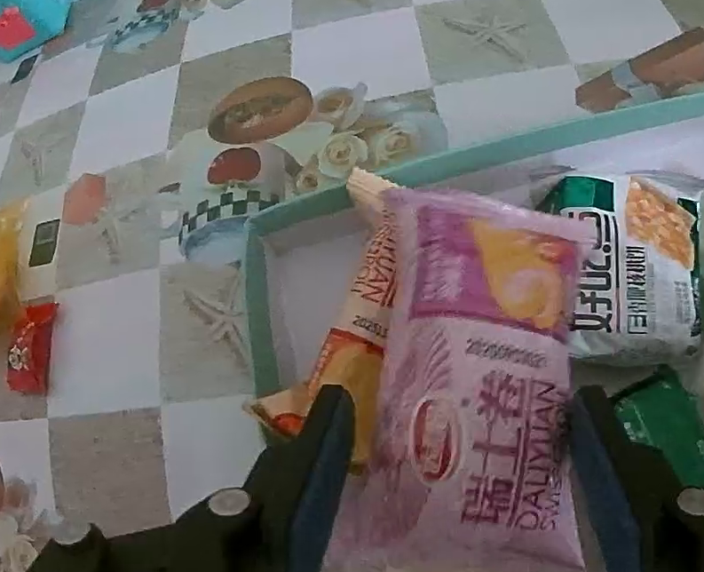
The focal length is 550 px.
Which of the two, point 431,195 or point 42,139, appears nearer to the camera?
point 431,195

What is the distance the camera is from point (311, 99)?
0.808 feet

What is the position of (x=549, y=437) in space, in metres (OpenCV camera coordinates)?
(0.043, 0.034, 0.112)

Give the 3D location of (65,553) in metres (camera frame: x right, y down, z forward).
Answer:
(-0.047, 0.042, 0.070)

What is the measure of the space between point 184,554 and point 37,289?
0.226 m

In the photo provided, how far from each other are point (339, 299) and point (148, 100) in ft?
0.546

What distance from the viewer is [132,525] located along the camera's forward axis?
7.68 inches

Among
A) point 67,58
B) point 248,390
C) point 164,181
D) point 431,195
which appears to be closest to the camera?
point 431,195

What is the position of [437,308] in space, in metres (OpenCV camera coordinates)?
(0.020, 0.005, 0.127)

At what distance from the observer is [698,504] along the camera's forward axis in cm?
6.7

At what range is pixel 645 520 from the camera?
2.65 inches

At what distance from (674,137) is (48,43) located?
40.8 cm

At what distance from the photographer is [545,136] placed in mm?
185

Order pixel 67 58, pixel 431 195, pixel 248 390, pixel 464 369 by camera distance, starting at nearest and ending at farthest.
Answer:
pixel 464 369 < pixel 431 195 < pixel 248 390 < pixel 67 58

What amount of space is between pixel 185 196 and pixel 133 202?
3.0 centimetres

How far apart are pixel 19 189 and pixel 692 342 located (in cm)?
34.2

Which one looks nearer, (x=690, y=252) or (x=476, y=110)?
(x=690, y=252)

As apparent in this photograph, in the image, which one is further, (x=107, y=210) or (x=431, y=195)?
(x=107, y=210)

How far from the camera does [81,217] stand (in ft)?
0.838

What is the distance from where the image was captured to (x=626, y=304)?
153 mm

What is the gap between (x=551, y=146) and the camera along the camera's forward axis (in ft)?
0.617

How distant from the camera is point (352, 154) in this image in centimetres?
22.9

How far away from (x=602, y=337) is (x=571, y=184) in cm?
5.4
